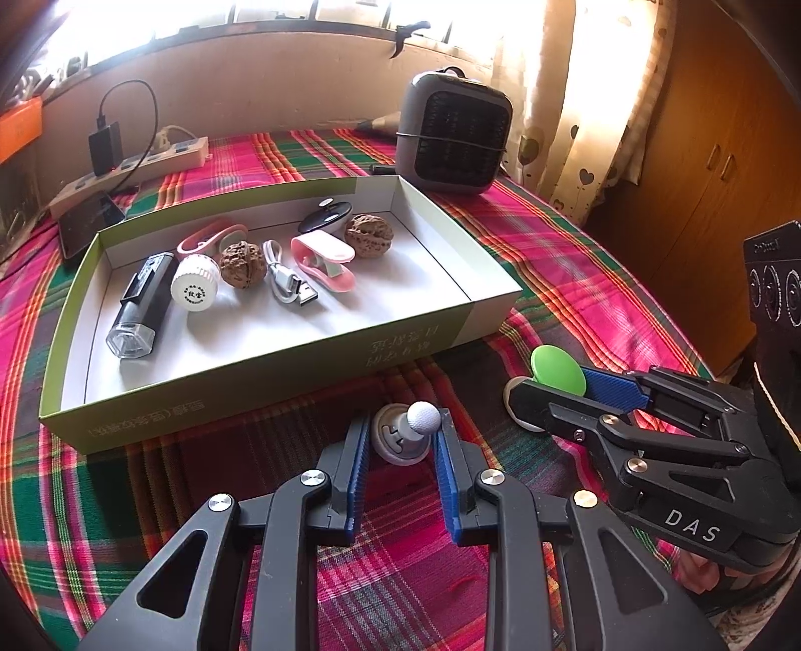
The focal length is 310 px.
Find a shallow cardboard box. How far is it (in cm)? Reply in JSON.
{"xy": [466, 321], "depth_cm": 14.8}
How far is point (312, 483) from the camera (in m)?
0.075
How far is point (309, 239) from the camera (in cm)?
16.7
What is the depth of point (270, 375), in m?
0.106
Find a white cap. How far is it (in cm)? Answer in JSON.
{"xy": [194, 283], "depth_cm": 13.0}
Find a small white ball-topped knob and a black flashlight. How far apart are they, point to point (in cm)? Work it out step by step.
Small white ball-topped knob: at (423, 416), depth ≈ 10.2 cm
Black flashlight: at (138, 306), depth ≈ 11.2 cm
Gap across the image ≈ 14.5 cm
Depth gap = 11.2 - 10.2 = 1.0 cm
Distance = √(gap across the image² + depth gap²) = √(14.5² + 1.0²) = 14.5 cm
